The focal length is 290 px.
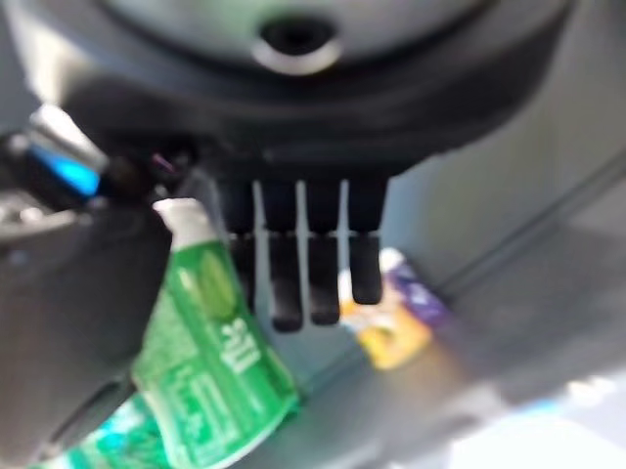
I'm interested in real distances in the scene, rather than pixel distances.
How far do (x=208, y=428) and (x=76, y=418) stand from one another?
0.097 feet

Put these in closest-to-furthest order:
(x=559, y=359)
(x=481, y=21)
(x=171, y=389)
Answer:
1. (x=481, y=21)
2. (x=171, y=389)
3. (x=559, y=359)

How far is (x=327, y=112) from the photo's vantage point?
5.3 centimetres

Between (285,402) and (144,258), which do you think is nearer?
(144,258)

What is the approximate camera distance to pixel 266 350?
3.60 inches

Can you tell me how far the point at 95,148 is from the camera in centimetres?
6.6

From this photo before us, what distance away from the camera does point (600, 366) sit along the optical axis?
131 millimetres

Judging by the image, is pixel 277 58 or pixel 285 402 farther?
pixel 285 402

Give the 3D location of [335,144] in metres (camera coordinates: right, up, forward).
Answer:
(0.005, 0.021, 0.060)

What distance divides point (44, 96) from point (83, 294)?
43mm

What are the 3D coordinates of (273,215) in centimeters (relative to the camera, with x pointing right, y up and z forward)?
(-1.3, 1.0, 10.1)

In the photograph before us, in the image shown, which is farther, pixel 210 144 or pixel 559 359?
pixel 559 359

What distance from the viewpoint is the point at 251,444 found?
7.9 centimetres

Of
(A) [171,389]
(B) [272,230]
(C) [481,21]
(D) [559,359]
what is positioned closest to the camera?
(C) [481,21]

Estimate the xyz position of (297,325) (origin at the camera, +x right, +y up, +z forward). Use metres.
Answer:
(-0.005, -0.030, 0.108)

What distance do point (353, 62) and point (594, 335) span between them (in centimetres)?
19.5

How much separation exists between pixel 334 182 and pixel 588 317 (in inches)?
7.76

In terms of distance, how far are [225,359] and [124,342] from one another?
0.092 feet

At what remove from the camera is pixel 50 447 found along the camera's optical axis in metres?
0.061

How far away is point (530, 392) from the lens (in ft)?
0.508

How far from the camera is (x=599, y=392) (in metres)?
0.126

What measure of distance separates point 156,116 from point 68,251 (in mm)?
29

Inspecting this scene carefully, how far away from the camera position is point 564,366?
15.2 centimetres
